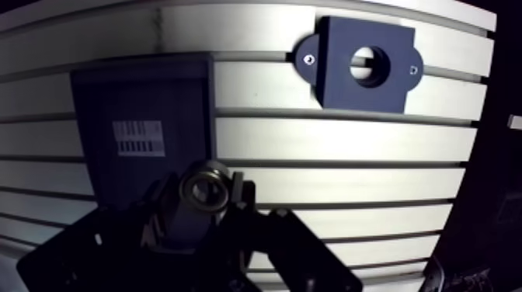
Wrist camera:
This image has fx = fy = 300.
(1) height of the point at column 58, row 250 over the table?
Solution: 7.2 in
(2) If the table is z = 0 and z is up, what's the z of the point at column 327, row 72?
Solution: 1.0 in
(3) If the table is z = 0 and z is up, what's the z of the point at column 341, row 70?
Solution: 1.0 in
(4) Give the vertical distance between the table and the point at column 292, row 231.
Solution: 6.3 in
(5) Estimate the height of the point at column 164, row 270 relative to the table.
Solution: 7.4 in
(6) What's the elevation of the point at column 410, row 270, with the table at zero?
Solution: 0.0 in
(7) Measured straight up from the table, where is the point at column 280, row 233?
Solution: 6.2 in
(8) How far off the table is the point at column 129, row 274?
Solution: 7.6 in
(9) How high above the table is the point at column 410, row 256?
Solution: 0.0 in
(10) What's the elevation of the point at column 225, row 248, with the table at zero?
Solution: 6.9 in
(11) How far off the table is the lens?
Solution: 9.9 in
